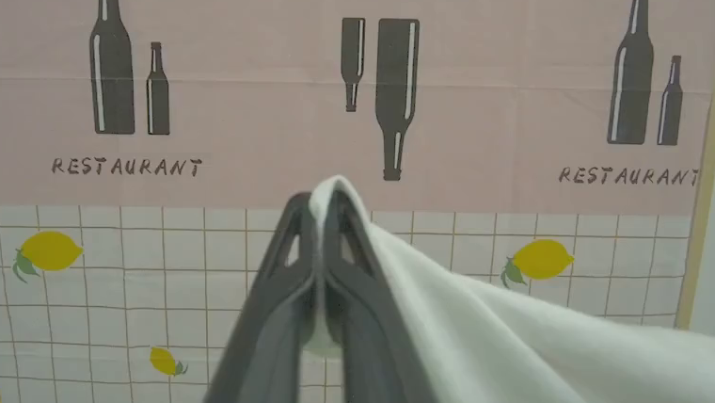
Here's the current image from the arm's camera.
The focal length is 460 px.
Question: Would the point at column 8, row 81 be farther from the viewpoint than the point at column 656, row 122?
Answer: no

Question: Estimate the distance that separates the point at column 527, row 177 and the point at column 656, row 122. Answer in cm.
Answer: ~16.5 cm

Question: i need the depth for the point at column 447, row 69
Answer in cm.
Answer: ~52.9 cm

Question: I'd like the distance from the camera to the point at column 527, row 177. Answer in cm.
Answer: ~56.9 cm

Question: please estimate depth for the point at column 303, row 123
Answer in cm.
Answer: ~52.1 cm

Question: Depth to the point at column 518, row 170, please. Answer in cm.
Answer: ~56.6 cm

